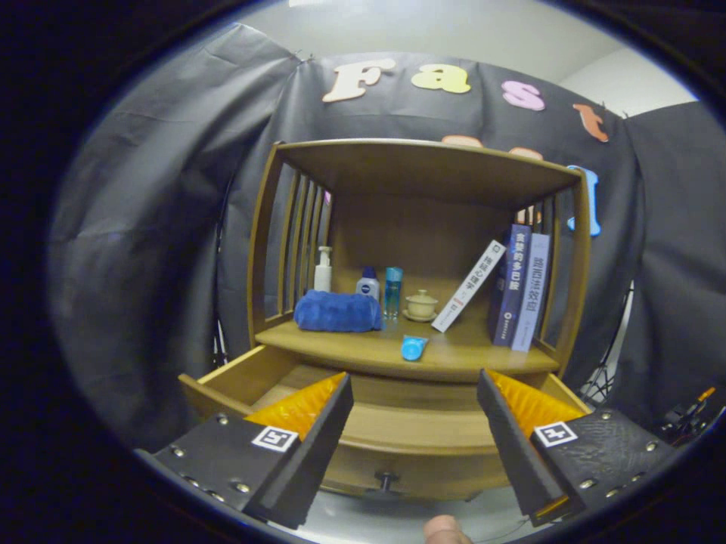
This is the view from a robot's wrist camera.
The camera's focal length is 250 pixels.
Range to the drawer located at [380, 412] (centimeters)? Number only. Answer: 36.5
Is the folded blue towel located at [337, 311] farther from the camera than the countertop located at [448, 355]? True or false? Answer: True
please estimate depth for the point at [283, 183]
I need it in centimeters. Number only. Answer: 77.0
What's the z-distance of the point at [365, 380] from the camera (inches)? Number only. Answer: 18.9
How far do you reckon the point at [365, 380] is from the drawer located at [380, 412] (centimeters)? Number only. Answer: 11.7
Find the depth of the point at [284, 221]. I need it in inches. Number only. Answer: 19.2
